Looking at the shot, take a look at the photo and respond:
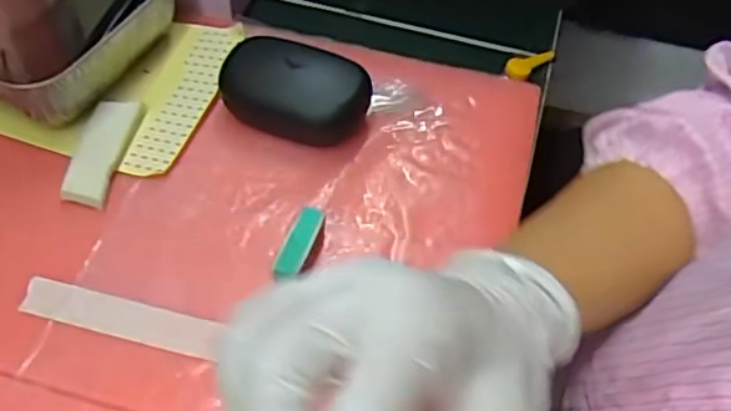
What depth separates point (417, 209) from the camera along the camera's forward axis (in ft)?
1.254

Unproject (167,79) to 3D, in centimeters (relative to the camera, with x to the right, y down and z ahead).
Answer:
(-11.9, -7.6, 42.5)

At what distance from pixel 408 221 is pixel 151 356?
0.479 feet

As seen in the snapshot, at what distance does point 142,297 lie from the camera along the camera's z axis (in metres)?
0.343

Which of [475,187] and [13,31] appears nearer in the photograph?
[13,31]

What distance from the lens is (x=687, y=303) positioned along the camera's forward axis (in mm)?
261

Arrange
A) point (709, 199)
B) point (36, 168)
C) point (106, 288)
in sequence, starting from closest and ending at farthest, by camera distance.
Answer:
1. point (709, 199)
2. point (106, 288)
3. point (36, 168)

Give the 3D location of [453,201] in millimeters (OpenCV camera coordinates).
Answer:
(49, -2, 393)

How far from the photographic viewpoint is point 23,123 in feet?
1.288

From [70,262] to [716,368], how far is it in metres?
0.289

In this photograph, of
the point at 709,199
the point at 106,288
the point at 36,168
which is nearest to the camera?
the point at 709,199

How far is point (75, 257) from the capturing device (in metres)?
0.353

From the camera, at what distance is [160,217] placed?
373 mm

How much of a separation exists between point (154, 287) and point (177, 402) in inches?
2.43

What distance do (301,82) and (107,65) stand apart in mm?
111

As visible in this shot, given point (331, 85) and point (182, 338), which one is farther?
point (331, 85)

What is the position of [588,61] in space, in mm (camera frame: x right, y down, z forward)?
(284, -184, 901)

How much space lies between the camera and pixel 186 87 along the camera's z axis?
0.421 metres

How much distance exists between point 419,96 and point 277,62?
0.092 metres

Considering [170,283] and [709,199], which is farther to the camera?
[170,283]

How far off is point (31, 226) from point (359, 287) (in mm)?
232

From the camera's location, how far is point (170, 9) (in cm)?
42.7

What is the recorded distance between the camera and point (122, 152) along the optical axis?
388 mm
